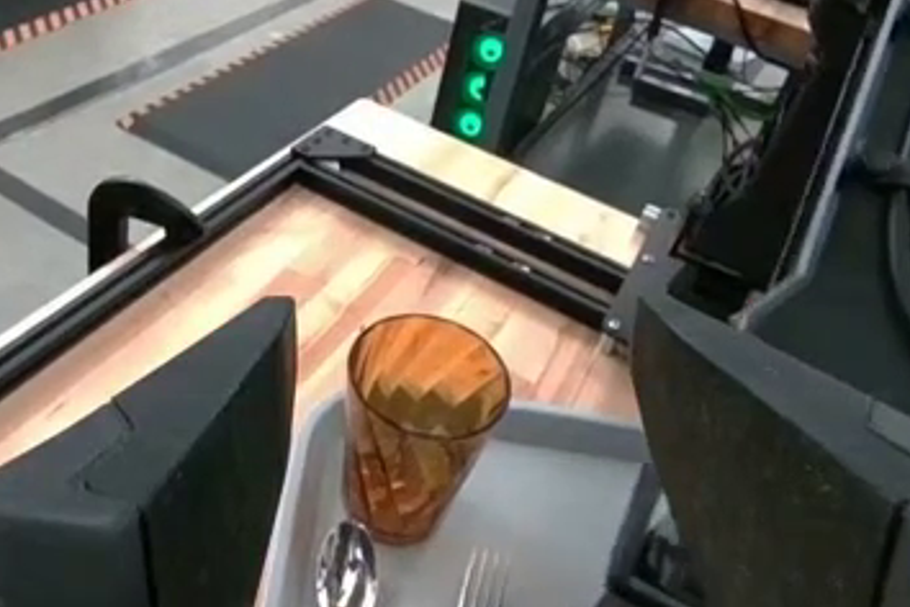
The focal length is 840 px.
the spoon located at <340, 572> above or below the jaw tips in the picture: below
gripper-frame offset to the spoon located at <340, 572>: left by 4.5 centimetres / down by 31.1 centimetres / forward by 27.4 centimetres
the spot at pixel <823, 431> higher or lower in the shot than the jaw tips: lower
